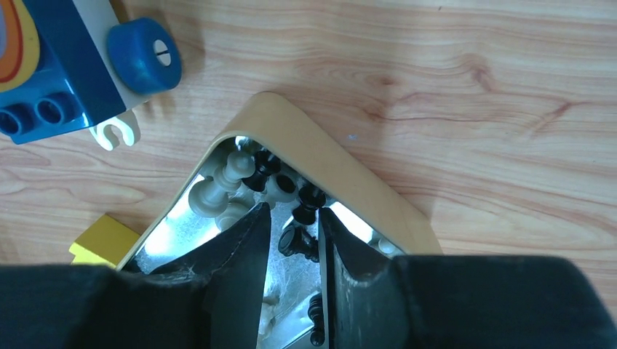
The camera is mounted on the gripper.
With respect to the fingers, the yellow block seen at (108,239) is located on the left.
